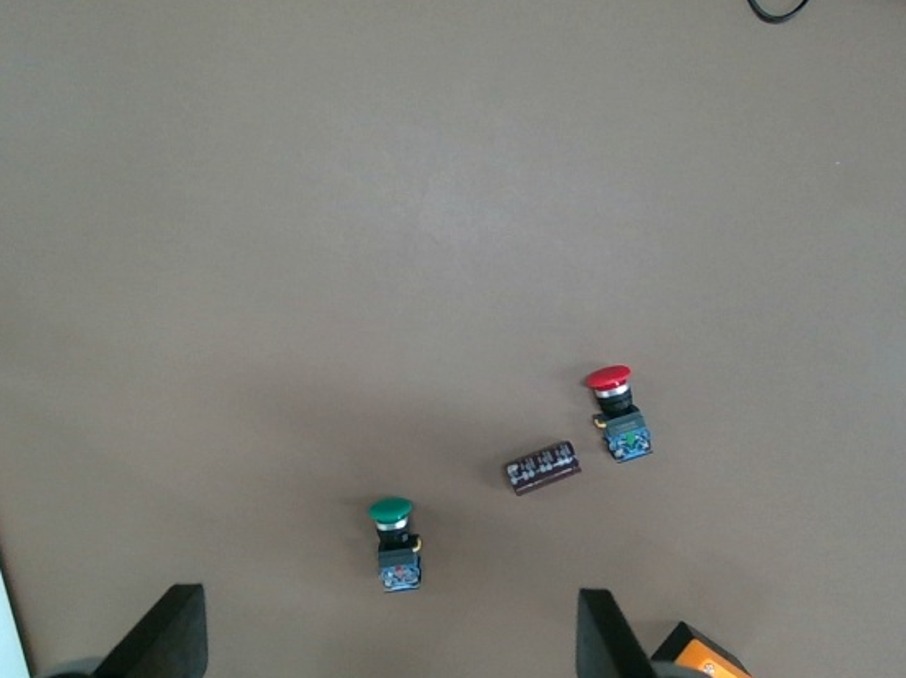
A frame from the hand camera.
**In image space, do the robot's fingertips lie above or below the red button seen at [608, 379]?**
below

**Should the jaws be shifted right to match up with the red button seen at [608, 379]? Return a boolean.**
true

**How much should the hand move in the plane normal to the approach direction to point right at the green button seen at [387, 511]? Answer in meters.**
left by 0.032 m, down by 0.107 m

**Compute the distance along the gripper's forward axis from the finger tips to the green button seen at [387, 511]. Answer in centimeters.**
approx. 38.6 cm

